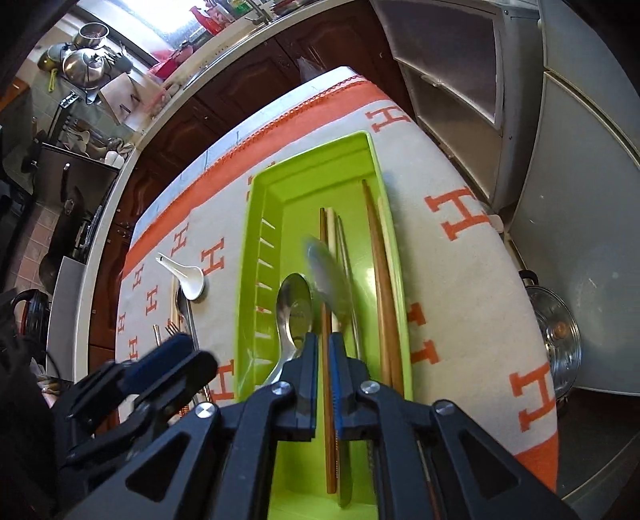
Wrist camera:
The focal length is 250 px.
By my estimate, the blurred metal spoon at pixel [328, 275] is 16.0 cm from the camera.
The distance between the lens and pixel [161, 157] is 81.3 cm.
The camera is separated from pixel [124, 333] by 37.8 cm.
Measured point to point, the blurred metal spoon at pixel [328, 275] and pixel [249, 178] are 22.2 cm apart.
The photo places pixel [376, 428] at a depth of 6.5 cm.
Pixel [195, 258] has a depth from the camera of 30.5 cm.
Seen from the camera, pixel [166, 223] lies at a depth of 40.4 cm.
